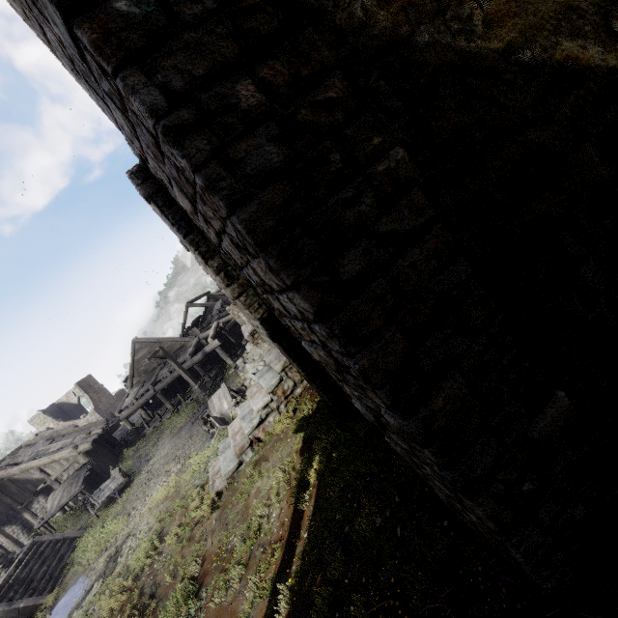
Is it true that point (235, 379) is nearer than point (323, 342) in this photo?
No

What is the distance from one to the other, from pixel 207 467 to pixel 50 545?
32.8 feet

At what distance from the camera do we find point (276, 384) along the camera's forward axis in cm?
1098

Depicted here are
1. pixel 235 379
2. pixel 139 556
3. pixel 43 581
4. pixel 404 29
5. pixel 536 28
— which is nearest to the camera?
pixel 404 29

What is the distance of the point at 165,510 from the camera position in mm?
11719

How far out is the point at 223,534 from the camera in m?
8.91

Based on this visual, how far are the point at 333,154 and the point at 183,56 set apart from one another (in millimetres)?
1087

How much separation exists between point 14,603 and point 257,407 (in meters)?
12.2

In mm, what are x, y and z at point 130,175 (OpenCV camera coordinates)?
(-3588, -2693, 6223)

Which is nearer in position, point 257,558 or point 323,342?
point 323,342

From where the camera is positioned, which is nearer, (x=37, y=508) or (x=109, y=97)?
(x=109, y=97)

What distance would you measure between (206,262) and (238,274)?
0.72m

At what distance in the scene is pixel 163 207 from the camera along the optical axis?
6410mm

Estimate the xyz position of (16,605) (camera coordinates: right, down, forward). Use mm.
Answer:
(-11011, 11193, 11648)

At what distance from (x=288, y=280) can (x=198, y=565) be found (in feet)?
33.8

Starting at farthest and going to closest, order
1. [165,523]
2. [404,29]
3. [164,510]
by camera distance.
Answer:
[164,510], [165,523], [404,29]

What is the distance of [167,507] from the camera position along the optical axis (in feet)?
38.7

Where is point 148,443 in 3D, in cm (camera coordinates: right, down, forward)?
(-1172, 982, 2252)

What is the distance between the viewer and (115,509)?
1545cm

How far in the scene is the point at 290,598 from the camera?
566cm

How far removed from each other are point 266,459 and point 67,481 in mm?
20656

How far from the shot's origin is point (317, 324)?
237 centimetres

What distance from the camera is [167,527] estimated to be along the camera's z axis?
34.9 ft
